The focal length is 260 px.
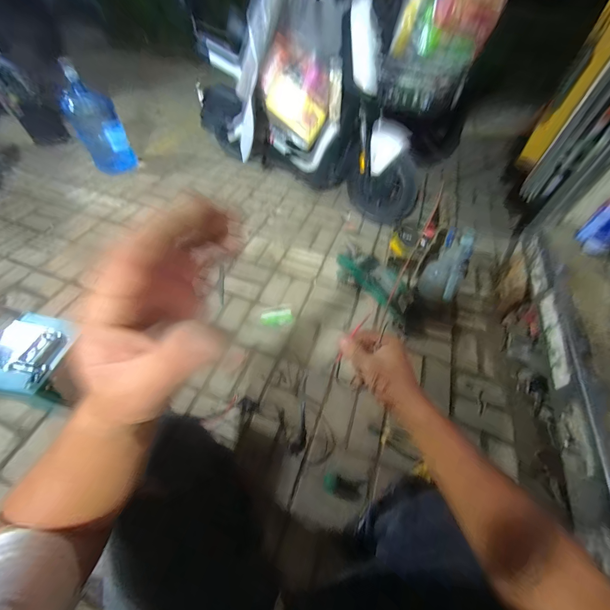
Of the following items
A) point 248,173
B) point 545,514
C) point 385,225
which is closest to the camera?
point 545,514

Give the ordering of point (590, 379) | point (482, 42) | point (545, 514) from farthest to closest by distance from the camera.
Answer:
point (482, 42) > point (590, 379) > point (545, 514)

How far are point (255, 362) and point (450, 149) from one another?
187.7 cm

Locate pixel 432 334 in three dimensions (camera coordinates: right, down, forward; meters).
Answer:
(0.481, 0.110, 0.989)

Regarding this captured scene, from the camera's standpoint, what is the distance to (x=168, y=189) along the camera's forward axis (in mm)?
1757

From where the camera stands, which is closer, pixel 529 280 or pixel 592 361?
pixel 592 361

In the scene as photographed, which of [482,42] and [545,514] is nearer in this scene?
[545,514]

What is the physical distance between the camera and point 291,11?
93.2cm

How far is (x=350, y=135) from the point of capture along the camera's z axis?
4.015ft

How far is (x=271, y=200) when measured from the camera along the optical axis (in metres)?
1.487

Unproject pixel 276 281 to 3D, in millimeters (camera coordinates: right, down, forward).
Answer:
(-126, -103, 1150)

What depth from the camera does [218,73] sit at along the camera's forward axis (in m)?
1.498

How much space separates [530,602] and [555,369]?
658 mm

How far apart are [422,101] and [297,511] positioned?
4.415ft

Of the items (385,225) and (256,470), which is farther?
(385,225)

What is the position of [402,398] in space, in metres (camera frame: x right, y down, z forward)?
(0.114, 0.109, 0.308)

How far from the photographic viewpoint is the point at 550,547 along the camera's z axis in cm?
22.8

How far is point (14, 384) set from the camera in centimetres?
55.9

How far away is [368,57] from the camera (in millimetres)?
972

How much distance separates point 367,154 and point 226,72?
3.241 feet

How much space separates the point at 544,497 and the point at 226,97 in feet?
7.346

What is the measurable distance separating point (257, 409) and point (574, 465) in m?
0.770

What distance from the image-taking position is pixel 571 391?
626 mm
